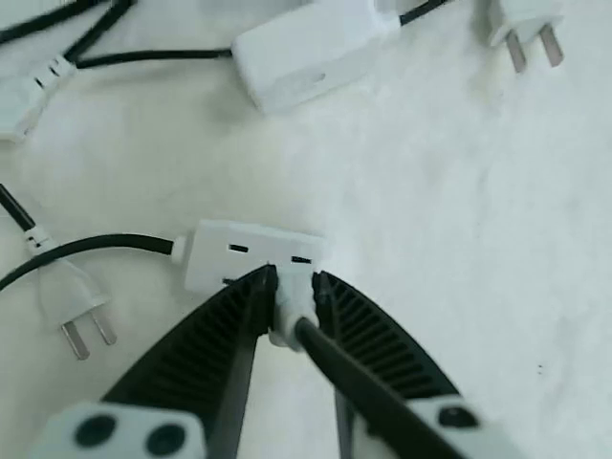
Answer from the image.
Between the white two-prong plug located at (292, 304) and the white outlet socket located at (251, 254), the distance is 46 millimeters.
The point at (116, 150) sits 181 millimeters from the camera.
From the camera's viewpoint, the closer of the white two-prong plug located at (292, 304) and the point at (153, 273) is the white two-prong plug located at (292, 304).
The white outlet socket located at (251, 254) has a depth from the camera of 163 millimeters.
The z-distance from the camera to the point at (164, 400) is 83 millimeters.
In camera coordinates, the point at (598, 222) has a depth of 157 millimeters.
